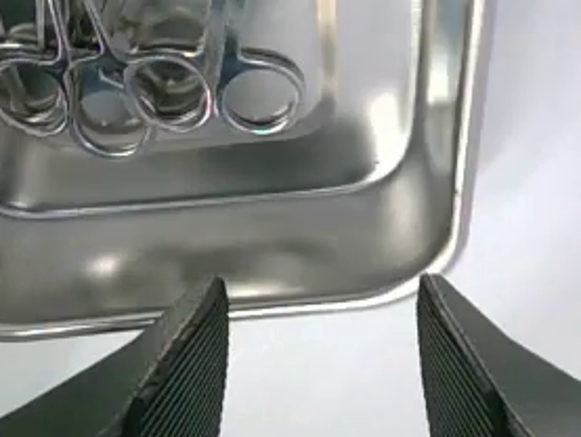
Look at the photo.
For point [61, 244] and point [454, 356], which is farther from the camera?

Point [61, 244].

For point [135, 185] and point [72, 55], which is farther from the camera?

Point [135, 185].

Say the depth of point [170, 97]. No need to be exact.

24 centimeters.

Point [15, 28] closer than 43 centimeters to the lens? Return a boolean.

True

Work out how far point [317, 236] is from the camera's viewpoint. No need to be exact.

26 centimeters.

